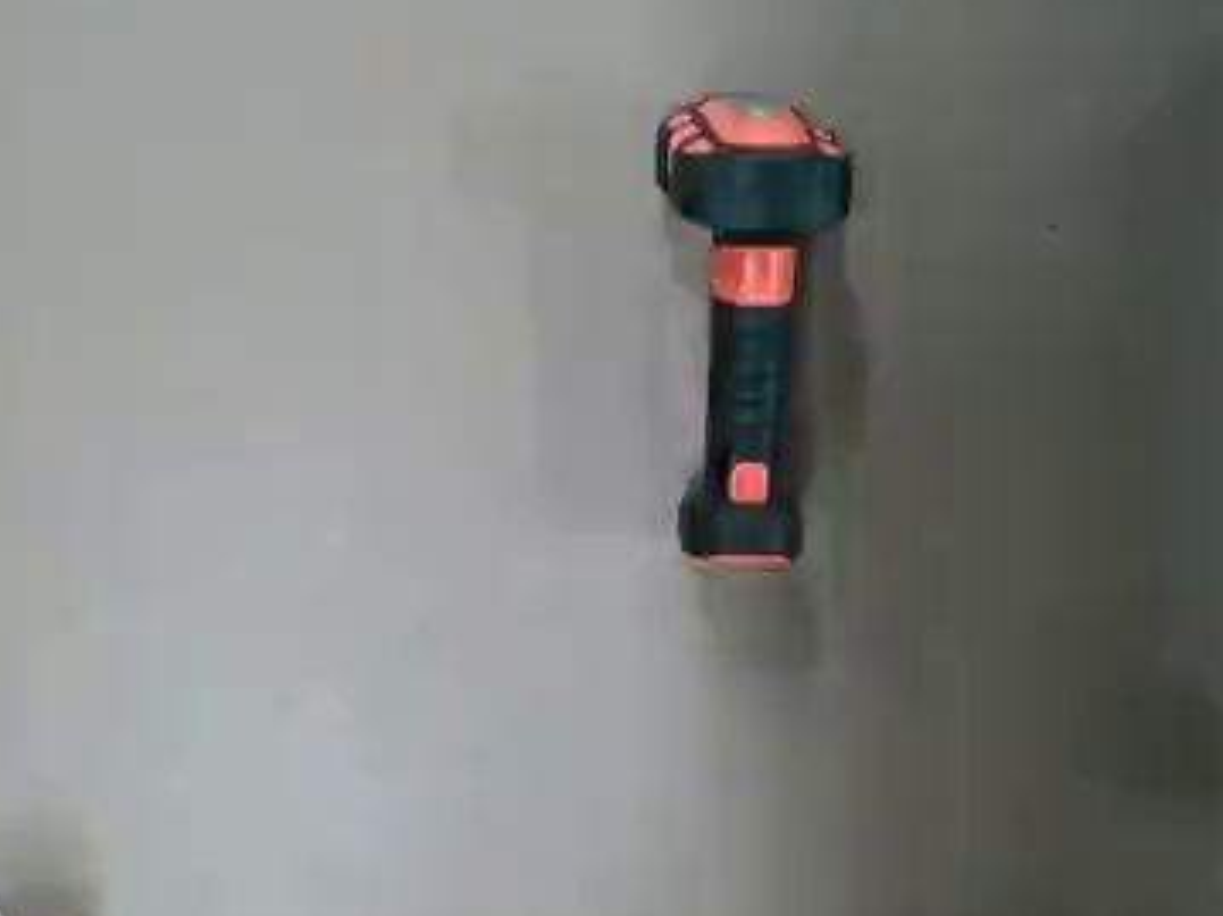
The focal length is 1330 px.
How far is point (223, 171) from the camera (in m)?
0.576
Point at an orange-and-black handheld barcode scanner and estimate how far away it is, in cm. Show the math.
Position in the image: (747, 171)
Edges: (754, 100), (754, 563)
Size in pixels = 563 - 100 = 463 px
Actual size: about 18.6 cm
Distance from the camera = focal length * actual size / size in pixels = 1330 * 18.6 / 463 = 53.4 cm
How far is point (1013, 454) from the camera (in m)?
0.589
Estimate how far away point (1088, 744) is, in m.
0.611
